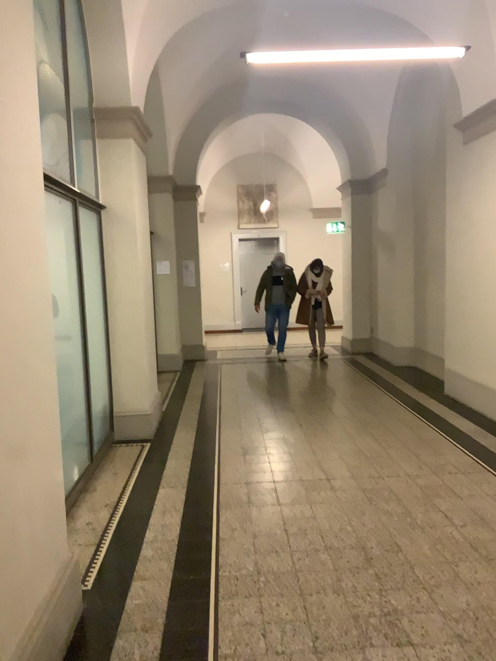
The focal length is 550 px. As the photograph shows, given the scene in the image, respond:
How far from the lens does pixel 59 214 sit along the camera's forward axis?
12.4 feet

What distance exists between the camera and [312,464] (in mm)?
4309

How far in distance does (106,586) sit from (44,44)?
10.8 feet

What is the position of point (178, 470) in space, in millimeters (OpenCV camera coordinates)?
(-536, 1145, 4297)

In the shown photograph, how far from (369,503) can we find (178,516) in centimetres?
124

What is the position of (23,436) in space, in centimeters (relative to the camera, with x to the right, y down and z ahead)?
(-82, 41, 201)

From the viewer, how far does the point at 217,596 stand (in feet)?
8.71

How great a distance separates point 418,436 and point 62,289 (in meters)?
3.23

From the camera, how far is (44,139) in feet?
12.4

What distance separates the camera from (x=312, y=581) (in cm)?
276

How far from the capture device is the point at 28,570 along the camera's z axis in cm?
200

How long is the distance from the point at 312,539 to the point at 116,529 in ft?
3.91

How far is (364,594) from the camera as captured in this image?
8.65 feet

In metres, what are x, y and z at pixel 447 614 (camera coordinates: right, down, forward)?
(0.89, 1.30, 2.45)

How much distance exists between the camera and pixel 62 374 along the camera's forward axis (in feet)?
12.6

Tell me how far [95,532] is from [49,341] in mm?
1686

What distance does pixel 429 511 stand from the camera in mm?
3465
